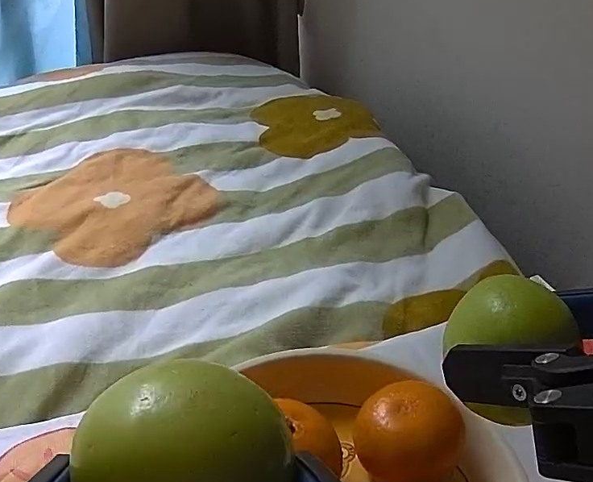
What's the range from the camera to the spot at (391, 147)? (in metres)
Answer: That's 0.942 metres.
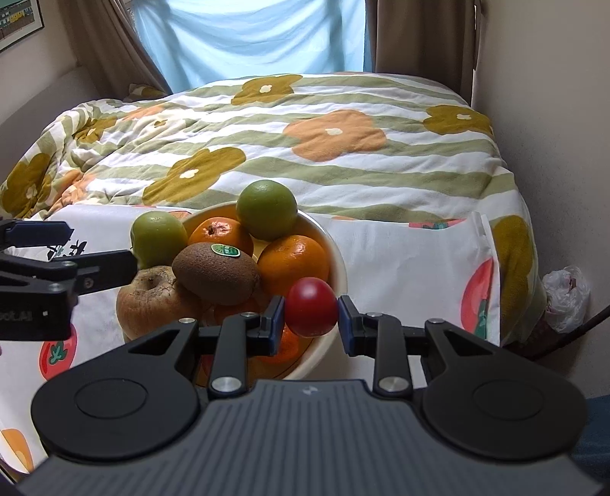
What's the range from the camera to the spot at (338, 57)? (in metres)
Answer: That's 1.270 metres.
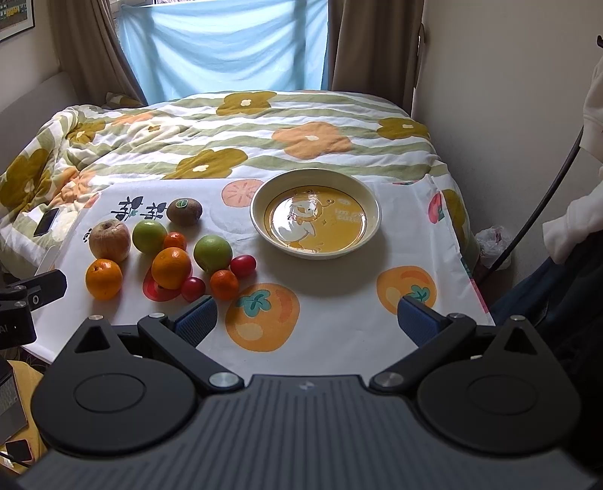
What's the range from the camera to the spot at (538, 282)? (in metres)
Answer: That's 0.302 metres.
